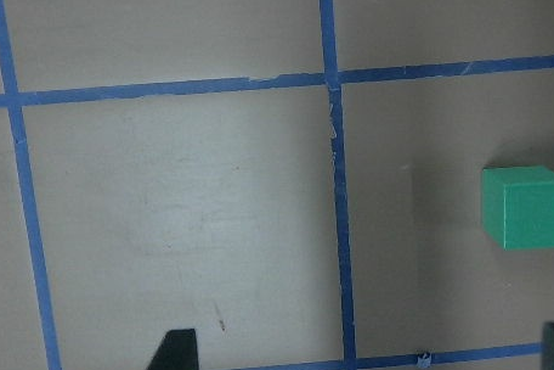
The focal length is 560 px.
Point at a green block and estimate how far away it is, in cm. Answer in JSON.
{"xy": [527, 200], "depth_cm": 40.1}
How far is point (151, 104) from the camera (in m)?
0.424
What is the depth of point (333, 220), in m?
0.446
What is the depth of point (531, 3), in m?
0.423
